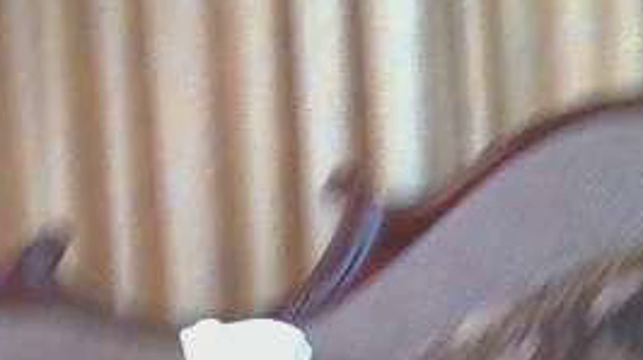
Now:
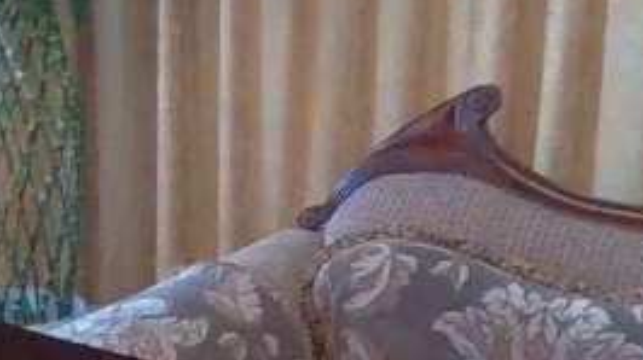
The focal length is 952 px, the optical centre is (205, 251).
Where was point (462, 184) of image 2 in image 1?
[42, 322]
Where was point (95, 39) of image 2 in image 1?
out of view
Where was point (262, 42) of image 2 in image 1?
out of view
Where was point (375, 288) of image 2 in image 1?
out of view
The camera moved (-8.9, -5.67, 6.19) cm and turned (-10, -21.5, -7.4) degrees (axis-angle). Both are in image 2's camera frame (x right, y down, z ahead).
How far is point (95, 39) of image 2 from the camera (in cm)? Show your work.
Match in image 1: out of view, so can't triangulate
Depth ~ 274.1 cm
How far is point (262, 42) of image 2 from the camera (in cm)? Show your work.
Match in image 1: out of view, so can't triangulate
Depth ~ 249.5 cm
